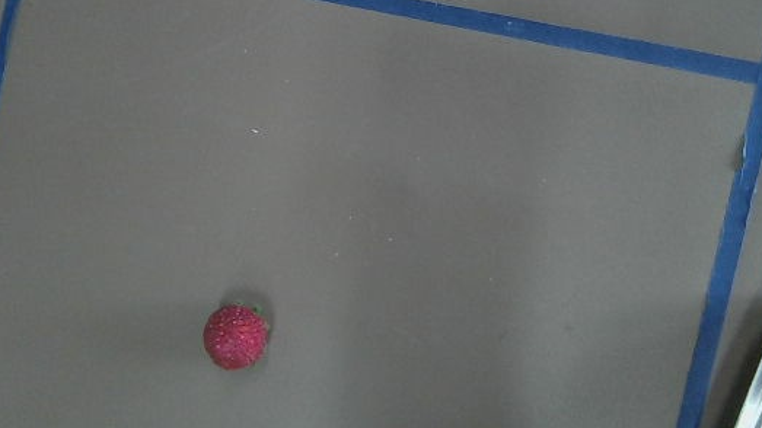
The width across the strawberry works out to 3.2 cm.
